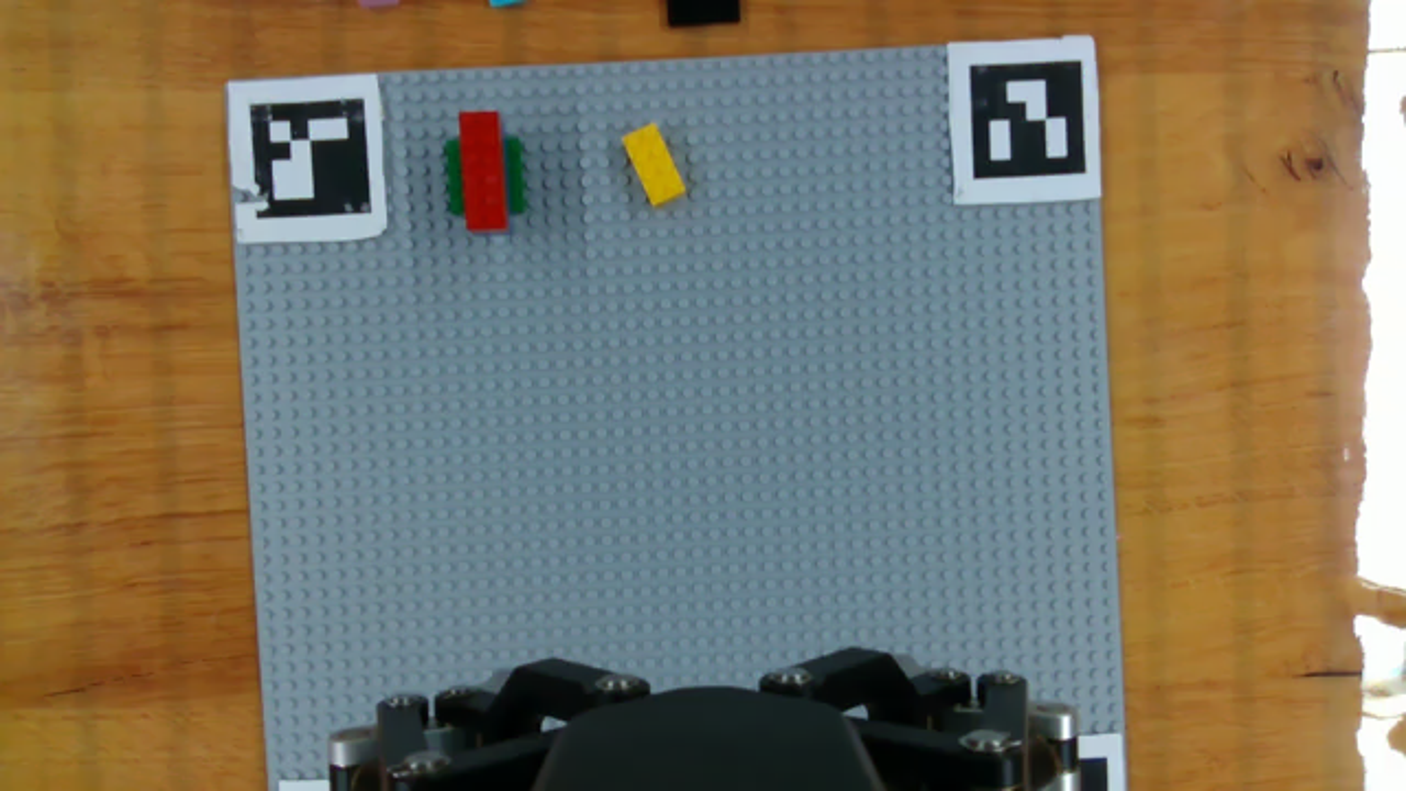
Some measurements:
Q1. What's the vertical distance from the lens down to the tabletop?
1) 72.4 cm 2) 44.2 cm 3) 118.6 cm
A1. 2

